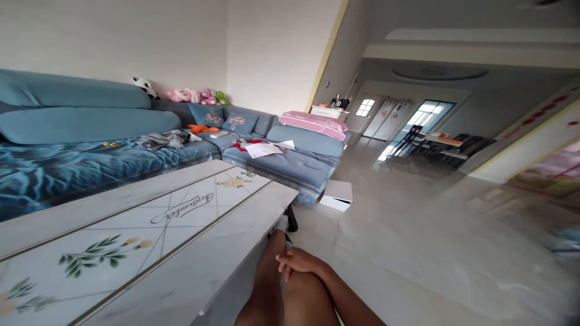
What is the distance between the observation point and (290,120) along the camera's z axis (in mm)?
1539

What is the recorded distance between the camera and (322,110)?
163.7 centimetres

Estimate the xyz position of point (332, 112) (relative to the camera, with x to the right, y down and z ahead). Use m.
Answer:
(0.567, -0.752, 1.623)

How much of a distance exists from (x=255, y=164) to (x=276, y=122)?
2.682 feet

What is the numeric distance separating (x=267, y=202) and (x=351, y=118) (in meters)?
8.16

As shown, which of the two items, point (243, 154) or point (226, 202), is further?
point (243, 154)

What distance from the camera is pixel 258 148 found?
1.23 metres

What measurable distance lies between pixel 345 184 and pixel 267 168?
0.79 meters

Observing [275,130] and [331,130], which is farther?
[275,130]

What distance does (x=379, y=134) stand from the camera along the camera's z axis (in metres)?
5.66

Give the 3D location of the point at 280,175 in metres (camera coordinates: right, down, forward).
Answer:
(-0.023, 0.140, 1.100)

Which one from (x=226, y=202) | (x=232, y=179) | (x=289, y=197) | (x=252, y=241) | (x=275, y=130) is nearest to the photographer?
(x=252, y=241)

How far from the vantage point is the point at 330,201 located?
3.894 ft

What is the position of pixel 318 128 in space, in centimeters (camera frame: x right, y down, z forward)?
(35.4, -45.7, 143.5)

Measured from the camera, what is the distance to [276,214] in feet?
1.78

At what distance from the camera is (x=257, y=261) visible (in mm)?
642

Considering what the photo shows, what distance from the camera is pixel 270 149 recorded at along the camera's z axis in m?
1.22

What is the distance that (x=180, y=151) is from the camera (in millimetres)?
1085

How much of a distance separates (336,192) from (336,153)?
506mm

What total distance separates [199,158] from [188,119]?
80.9 centimetres

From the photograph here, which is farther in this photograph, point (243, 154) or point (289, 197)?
point (243, 154)

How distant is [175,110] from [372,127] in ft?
20.95

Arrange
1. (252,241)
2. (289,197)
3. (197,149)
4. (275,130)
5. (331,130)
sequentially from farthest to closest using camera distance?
(275,130) > (331,130) > (197,149) > (289,197) > (252,241)
